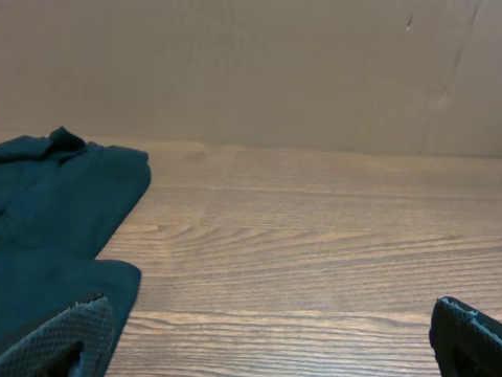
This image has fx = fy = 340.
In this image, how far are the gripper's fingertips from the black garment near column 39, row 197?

about 41.0 cm

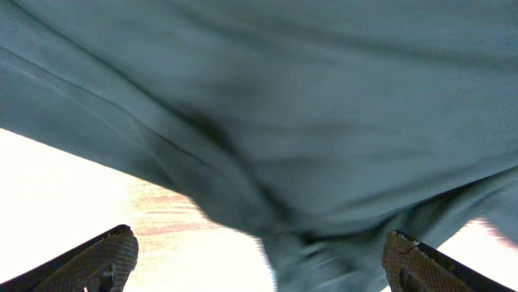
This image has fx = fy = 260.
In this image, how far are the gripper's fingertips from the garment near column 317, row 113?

about 15.4 cm

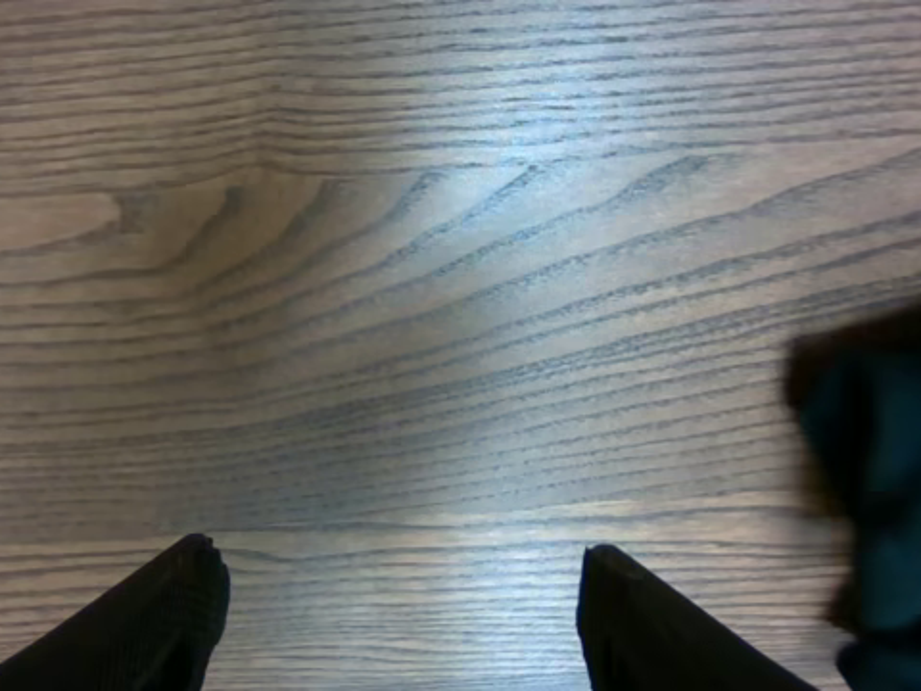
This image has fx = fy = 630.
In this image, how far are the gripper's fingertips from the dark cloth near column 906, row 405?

about 20.0 cm

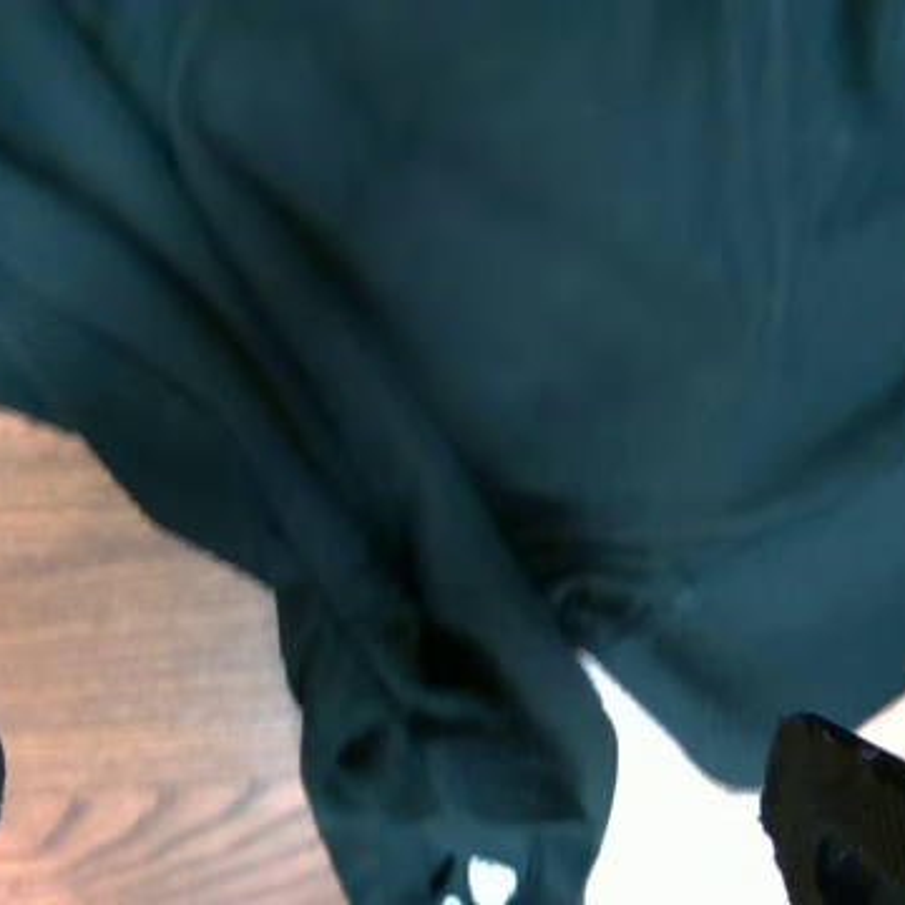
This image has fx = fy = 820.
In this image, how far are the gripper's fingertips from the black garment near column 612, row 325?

about 14.9 cm

